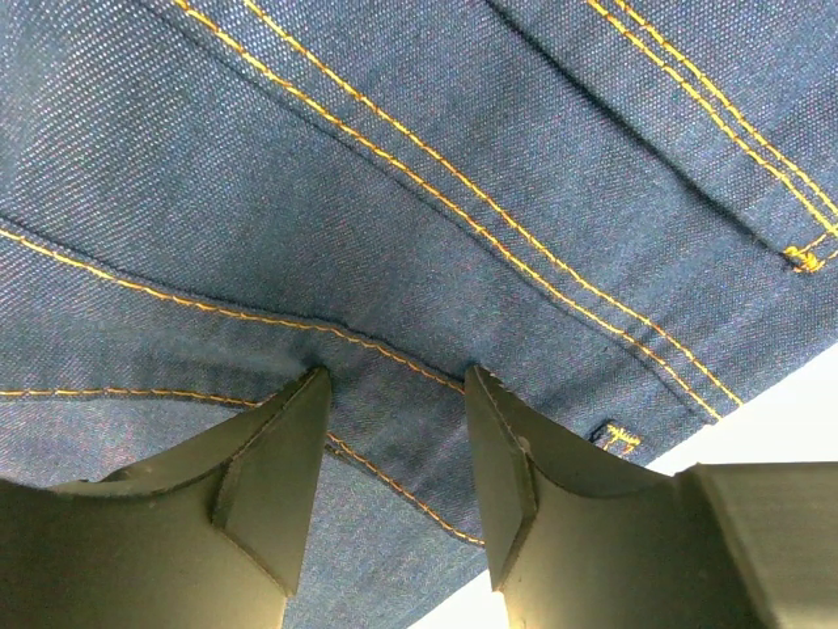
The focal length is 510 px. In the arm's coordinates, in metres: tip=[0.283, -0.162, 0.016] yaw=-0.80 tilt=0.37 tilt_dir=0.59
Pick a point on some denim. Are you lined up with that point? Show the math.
Denim: pixel (207, 241)
Where the gripper would land: (394, 380)
Offset right in the image ≈ -0.044 m
Offset up in the image ≈ 0.047 m
Image right, in the arm's axes = (cos(yaw), sin(yaw)) = (cos(-0.80), sin(-0.80)) = (0.697, -0.717)
Image up, in the arm's axes = (-sin(yaw), cos(yaw)) = (0.717, 0.697)
Move = offset right * image right + offset up * image up = -0.044 * (0.697, -0.717) + 0.047 * (0.717, 0.697) = (0.003, 0.064) m
Target = tip + move = (0.283, -0.162) + (0.003, 0.064) = (0.286, -0.098) m
Length of the move = sqrt(0.003^2 + 0.064^2) = 0.064 m
Lined up (within 0.02 m)? 0.064 >= 0.02, so no
